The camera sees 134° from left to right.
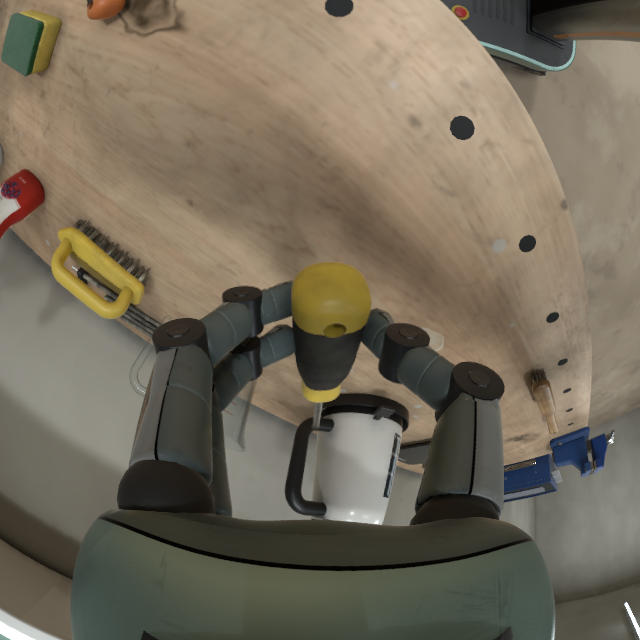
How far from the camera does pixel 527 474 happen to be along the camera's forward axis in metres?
0.708

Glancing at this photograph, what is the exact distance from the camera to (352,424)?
1.350 ft

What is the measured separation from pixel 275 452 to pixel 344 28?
69.3 centimetres

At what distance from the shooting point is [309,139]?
17.1 centimetres

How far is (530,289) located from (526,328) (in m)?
0.064

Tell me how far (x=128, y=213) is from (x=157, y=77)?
15.9 centimetres

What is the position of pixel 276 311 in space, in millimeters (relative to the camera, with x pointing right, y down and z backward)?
(-18, -3, -109)

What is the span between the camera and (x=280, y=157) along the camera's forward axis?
18.5 cm

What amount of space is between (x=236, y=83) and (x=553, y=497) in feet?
16.110

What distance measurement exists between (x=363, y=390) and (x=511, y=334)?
0.243 metres

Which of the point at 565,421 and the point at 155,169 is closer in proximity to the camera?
the point at 155,169

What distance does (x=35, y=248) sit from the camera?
313 millimetres

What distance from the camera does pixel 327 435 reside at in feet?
1.390

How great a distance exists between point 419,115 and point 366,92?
3.9cm

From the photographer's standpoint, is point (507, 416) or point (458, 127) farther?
point (507, 416)

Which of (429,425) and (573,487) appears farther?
(573,487)

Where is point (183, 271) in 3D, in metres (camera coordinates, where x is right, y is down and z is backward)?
(-0.164, -0.058, -0.298)

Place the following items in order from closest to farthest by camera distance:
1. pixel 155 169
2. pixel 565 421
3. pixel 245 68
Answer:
pixel 245 68 → pixel 155 169 → pixel 565 421

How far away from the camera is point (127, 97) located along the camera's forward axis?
141 millimetres

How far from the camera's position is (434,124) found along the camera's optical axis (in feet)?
0.472

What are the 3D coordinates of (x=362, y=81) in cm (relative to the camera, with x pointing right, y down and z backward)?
(2.8, -15.8, -13.1)

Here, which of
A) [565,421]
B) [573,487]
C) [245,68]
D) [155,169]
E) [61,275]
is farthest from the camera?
[573,487]

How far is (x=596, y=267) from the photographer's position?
92.8cm
